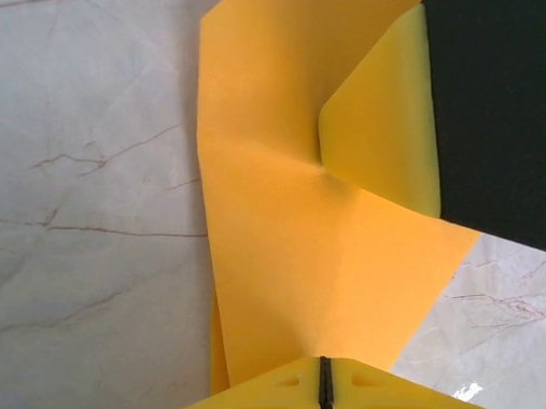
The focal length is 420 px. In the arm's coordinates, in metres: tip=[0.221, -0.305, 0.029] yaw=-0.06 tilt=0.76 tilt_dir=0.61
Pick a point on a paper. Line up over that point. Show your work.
Paper: at (307, 219)
Spot straight below the gripper: (294, 364)
Error right in the image: about 0.004 m
Error up in the image: about 0.035 m
Image right, in the arm's axes = (cos(yaw), sin(yaw)) = (cos(-0.06), sin(-0.06)) = (0.998, -0.060)
Image up, in the arm's axes = (-sin(yaw), cos(yaw)) = (0.060, 0.998)
Move = error right * image right + error up * image up = 0.004 * (0.998, -0.060) + 0.035 * (0.060, 0.998) = (0.006, 0.035) m
Goal = tip + move = (0.221, -0.305) + (0.006, 0.035) = (0.227, -0.270) m
Distance to move = sqrt(0.006^2 + 0.035^2) = 0.036 m
Lined up to begin with (within 0.02 m)? 0.036 >= 0.02, so no
